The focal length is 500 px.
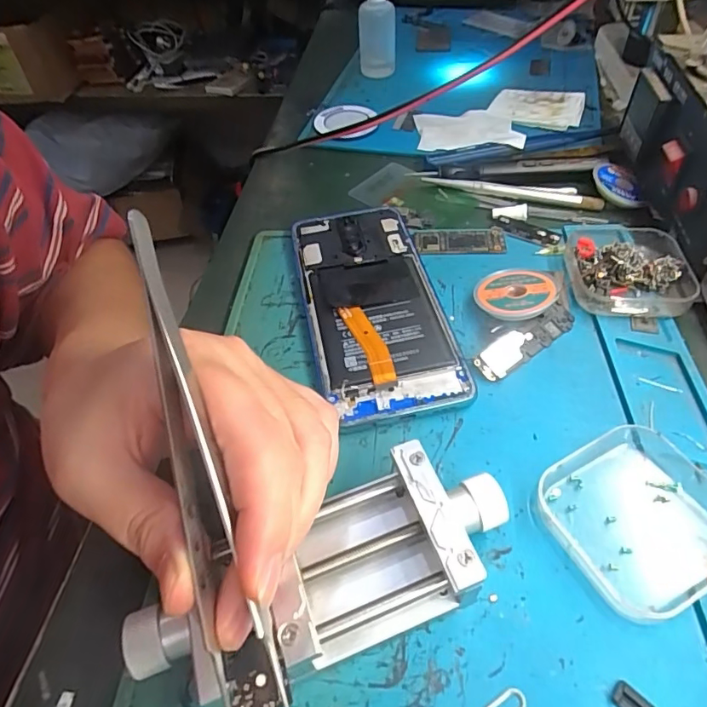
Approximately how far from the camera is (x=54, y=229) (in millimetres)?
314

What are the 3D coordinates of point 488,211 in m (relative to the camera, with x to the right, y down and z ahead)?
(0.095, -0.100, 0.345)

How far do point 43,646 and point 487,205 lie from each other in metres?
0.337

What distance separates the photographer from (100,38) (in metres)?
1.008

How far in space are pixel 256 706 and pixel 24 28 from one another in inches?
48.79

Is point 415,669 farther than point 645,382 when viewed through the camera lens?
No

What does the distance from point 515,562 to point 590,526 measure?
35 mm

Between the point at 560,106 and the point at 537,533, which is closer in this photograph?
the point at 537,533

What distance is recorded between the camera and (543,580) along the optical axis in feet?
0.655

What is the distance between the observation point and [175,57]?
3.636ft

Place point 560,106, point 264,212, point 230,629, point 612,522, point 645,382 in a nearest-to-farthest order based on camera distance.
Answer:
1. point 230,629
2. point 612,522
3. point 645,382
4. point 264,212
5. point 560,106

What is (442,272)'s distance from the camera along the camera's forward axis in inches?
12.18

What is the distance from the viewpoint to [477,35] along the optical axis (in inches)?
20.57

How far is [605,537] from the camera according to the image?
8.08 inches

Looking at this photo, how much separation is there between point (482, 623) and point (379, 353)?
0.418 feet

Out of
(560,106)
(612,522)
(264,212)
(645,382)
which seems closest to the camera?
(612,522)

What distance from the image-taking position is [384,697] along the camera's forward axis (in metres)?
0.181

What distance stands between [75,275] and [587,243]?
32.0 cm

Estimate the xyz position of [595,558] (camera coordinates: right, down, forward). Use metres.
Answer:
(0.096, 0.080, 0.201)

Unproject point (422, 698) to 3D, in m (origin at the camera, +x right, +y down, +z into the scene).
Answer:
(0.024, 0.117, 0.180)

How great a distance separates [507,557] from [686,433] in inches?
4.16

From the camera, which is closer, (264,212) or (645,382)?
(645,382)

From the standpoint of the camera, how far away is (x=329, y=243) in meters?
0.322
